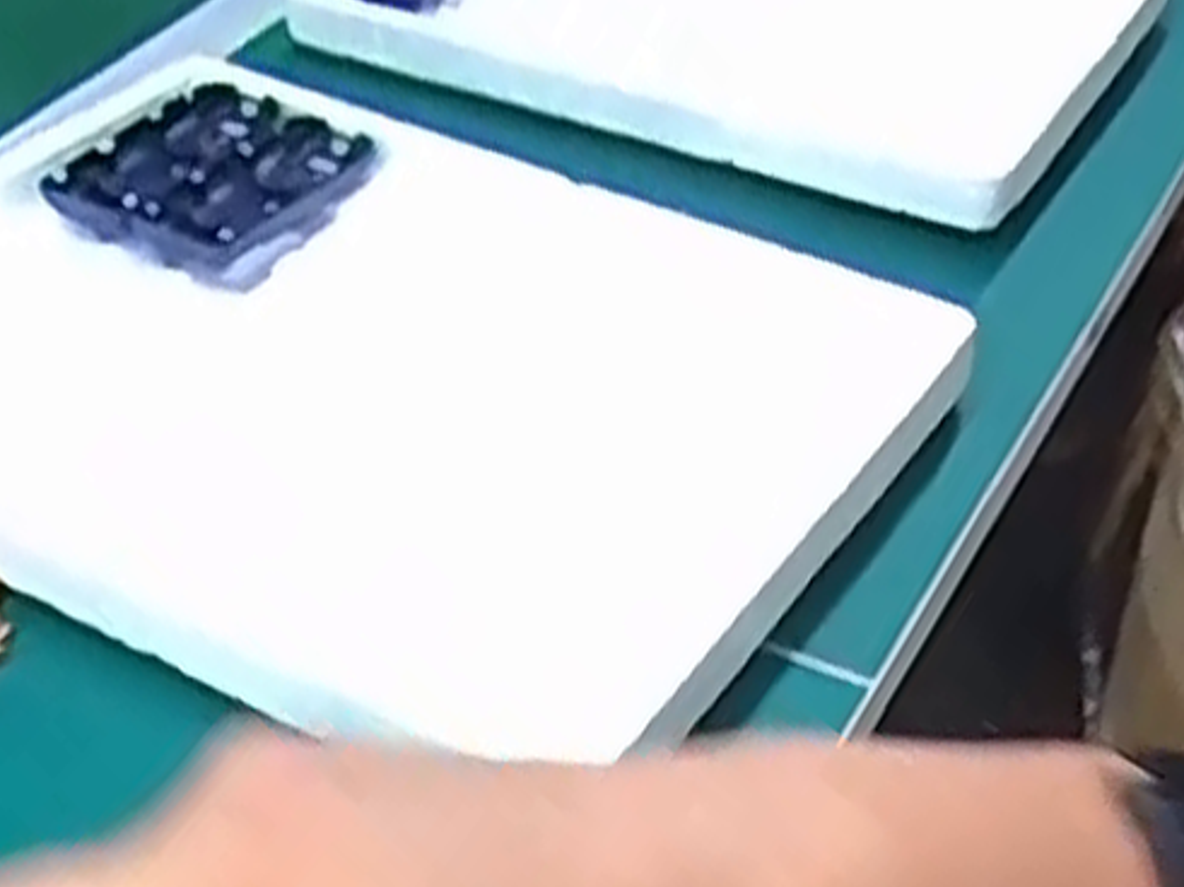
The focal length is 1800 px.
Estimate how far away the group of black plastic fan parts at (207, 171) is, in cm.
66.8
